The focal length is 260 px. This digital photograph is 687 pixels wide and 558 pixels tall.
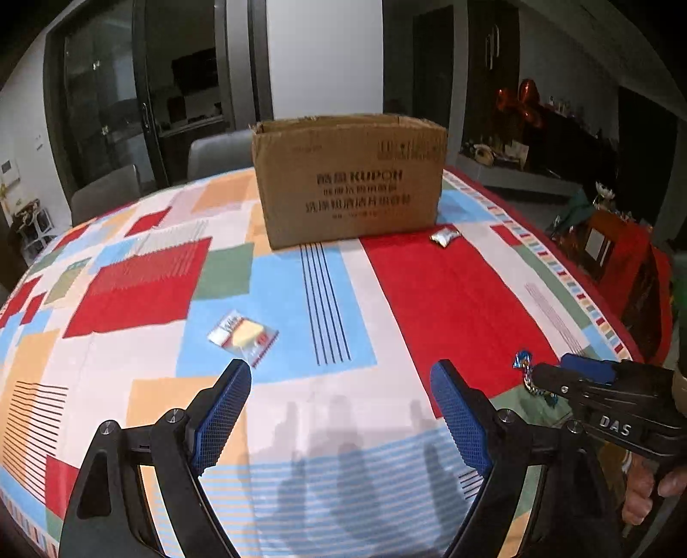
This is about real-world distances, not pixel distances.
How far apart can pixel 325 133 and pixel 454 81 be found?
274.5cm

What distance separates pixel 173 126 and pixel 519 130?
13.920ft

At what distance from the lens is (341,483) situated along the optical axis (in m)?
0.145

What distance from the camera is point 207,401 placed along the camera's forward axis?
78 mm

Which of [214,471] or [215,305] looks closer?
[214,471]

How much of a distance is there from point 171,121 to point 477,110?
3814 mm

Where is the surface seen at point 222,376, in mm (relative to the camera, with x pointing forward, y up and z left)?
(94, -34, 47)

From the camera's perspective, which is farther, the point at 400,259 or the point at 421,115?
the point at 421,115

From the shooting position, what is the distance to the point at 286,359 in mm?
219

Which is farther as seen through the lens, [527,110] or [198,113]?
[198,113]

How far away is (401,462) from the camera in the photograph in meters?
0.154

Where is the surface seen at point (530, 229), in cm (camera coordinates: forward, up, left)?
(37.6, 11.2, -34.3)

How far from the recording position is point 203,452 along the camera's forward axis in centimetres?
6.1

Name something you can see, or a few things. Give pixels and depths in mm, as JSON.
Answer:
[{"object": "silver packet", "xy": [444, 235], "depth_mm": 340}, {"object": "open cardboard box", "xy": [348, 180], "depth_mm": 286}, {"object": "yellow snack", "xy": [242, 337], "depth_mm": 229}]

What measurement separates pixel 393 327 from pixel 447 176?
1.610ft

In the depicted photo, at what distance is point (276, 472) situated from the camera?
149 millimetres

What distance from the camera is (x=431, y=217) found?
13.56 inches

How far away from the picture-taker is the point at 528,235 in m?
0.365
